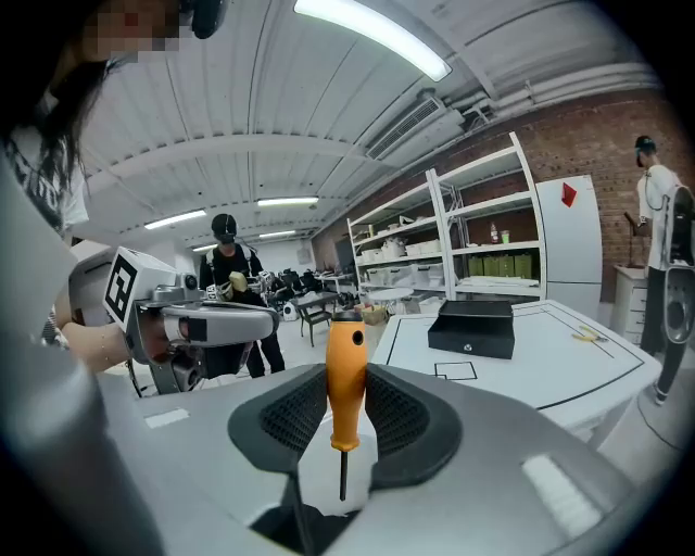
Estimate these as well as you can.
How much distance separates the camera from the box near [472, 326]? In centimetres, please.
46.4 cm.
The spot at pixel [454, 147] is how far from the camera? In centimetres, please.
176.7 cm.
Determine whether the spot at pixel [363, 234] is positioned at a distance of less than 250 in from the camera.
Yes.
